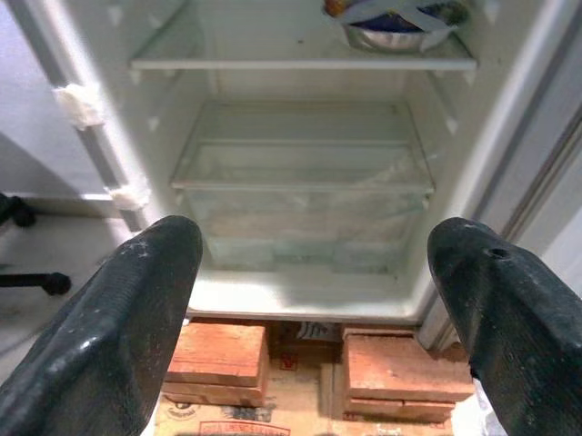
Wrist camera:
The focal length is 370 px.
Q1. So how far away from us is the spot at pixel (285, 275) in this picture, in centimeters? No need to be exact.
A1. About 68 centimeters.

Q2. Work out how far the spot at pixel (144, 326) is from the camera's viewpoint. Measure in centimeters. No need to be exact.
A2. 6 centimeters, roughly.

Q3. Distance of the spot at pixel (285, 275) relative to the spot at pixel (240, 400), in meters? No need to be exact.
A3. 0.27 meters

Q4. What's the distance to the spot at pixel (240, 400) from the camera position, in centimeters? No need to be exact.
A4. 72 centimeters.

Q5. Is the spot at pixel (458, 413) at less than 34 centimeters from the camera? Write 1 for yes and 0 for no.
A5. 0

